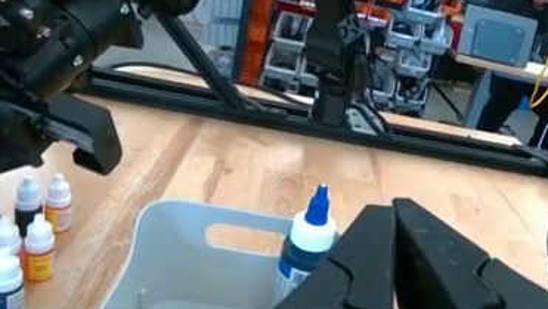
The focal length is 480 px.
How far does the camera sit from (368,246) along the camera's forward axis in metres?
0.079

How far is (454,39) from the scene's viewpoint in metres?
2.114

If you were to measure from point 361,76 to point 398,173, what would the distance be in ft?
0.495

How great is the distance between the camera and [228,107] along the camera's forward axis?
699 mm

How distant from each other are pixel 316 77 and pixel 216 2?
2142mm

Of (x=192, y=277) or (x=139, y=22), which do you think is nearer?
(x=192, y=277)

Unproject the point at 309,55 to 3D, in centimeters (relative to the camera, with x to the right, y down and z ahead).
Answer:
(5.1, -13.7, 66.6)

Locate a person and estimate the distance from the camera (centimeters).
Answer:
(542, 28), 222.7 centimeters

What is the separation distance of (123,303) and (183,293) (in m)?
0.060

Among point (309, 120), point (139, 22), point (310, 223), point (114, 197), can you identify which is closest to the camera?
point (310, 223)

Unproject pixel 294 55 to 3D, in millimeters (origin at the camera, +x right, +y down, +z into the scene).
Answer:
(103, -469, 2283)

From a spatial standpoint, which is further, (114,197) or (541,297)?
(114,197)

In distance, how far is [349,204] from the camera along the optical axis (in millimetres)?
535

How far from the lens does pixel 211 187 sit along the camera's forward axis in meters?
0.525

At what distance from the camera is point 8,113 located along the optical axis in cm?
30.4

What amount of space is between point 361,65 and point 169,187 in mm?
317

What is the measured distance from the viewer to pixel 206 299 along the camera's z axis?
36.0 cm

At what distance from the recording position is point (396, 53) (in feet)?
7.063
